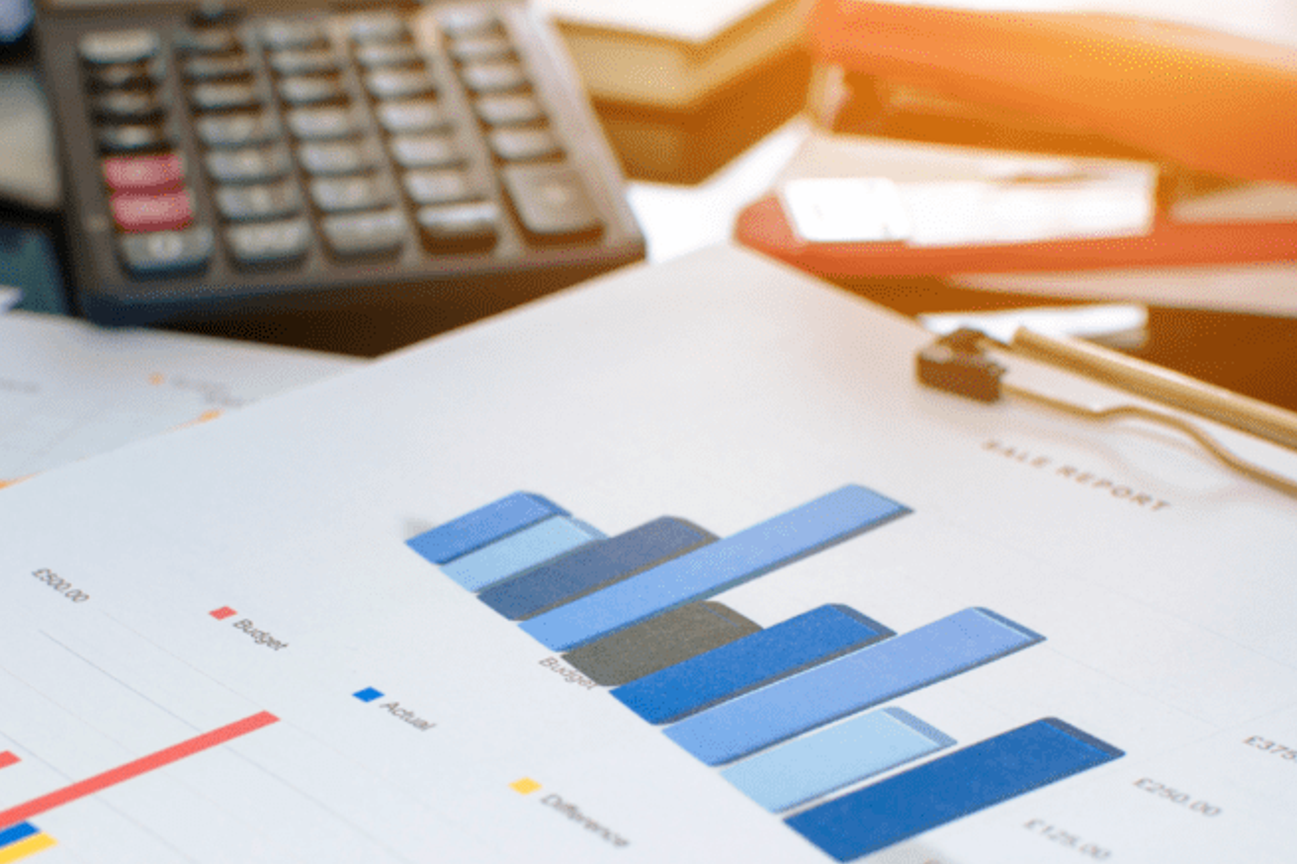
Can you estimate how far the orange stapler at (1078, 103) is from the calculator keypad at (325, 145) in cm? Leave out the unit.

16.8

Tell me how far into the scene the calculator keypad at (325, 145) sits, measured from the camera. (Unit: cm) Leave out the unit.

53.9

please estimate depth for the orange stapler at (1078, 103)
(Unit: cm) Leave out the unit.

52.1

